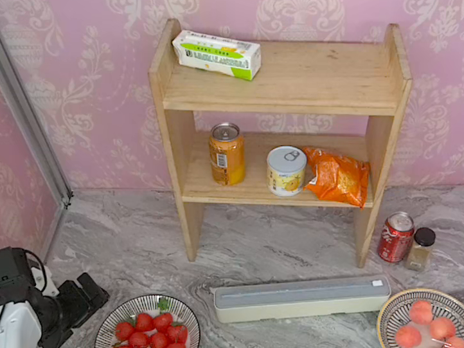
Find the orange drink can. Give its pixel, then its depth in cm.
(226, 146), 86.2 cm
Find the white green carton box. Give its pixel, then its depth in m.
(240, 58), 0.773 m
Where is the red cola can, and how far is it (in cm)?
(395, 240), 102.1 cm
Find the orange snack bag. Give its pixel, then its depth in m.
(336, 177), 0.891 m
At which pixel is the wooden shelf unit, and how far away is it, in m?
(283, 123), 1.105 m
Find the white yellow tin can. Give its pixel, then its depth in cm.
(286, 165), 90.2 cm
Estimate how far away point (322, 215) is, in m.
1.187
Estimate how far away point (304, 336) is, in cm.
97.8
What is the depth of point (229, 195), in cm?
93.0
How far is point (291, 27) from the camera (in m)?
0.929
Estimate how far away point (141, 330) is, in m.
0.964
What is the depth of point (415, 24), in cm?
92.2
